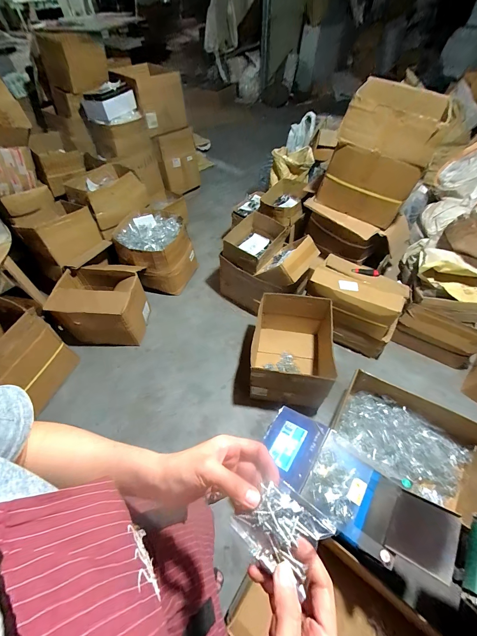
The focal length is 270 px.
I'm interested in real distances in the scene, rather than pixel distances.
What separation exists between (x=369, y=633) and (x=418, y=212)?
6.731ft

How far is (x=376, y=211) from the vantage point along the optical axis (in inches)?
50.85

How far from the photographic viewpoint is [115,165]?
62.88 inches

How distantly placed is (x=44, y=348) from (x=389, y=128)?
174.2cm

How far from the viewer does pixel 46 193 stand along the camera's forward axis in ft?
4.84

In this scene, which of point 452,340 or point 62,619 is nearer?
point 62,619

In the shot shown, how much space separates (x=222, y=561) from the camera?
1.04m

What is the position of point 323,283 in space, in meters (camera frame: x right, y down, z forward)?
(0.426, -0.172, 1.344)

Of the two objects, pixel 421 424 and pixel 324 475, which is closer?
pixel 324 475

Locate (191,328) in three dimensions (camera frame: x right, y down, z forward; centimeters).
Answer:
(-27.9, 6.4, 158.6)

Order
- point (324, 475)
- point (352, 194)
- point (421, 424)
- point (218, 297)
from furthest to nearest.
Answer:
point (218, 297)
point (352, 194)
point (421, 424)
point (324, 475)

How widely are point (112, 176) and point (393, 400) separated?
6.467 feet

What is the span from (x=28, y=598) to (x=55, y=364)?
4.405 feet

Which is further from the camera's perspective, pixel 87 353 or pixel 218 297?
pixel 218 297

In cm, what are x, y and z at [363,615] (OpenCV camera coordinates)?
(42.1, 100.2, 89.7)

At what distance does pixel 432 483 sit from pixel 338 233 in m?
1.21

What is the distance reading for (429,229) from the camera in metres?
1.68

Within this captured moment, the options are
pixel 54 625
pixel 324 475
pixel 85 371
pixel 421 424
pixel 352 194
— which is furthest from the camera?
pixel 85 371

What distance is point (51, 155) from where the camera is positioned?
1.51 meters

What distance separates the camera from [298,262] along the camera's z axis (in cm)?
135.3

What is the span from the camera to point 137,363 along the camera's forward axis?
4.840ft

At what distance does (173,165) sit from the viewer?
1.96 meters

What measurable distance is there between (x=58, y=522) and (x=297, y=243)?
143.6 centimetres
